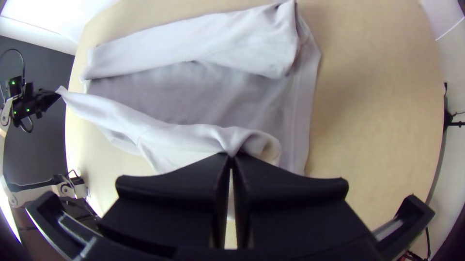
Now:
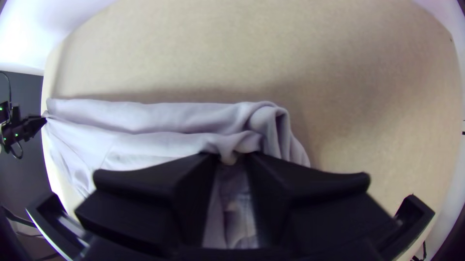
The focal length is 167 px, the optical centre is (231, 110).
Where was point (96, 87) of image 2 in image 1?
[173, 19]
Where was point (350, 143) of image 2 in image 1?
[337, 36]
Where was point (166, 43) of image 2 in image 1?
out of view
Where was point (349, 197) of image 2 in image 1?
on the gripper
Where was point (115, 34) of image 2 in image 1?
out of view
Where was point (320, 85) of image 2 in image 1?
[316, 11]
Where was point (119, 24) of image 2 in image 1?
out of view
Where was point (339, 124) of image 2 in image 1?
[328, 27]
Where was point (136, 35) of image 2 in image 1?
out of view
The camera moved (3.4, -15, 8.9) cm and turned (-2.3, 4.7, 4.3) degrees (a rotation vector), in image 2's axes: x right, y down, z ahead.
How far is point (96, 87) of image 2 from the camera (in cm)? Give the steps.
Match in image 1: (173, 19)
Lens distortion: too large to triangulate
Depth ~ 17.0 cm
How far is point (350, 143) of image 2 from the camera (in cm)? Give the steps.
Match in image 1: (337, 36)
Lens distortion: too large to triangulate
Depth ~ 10.4 cm
